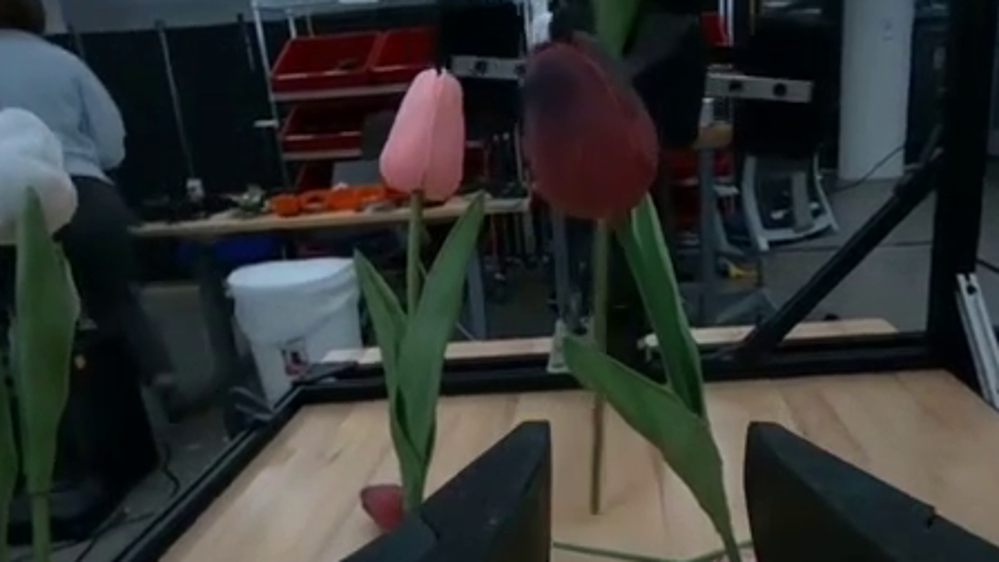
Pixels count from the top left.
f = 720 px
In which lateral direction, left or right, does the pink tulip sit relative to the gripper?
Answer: left
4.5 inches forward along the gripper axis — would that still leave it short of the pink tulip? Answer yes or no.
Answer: yes
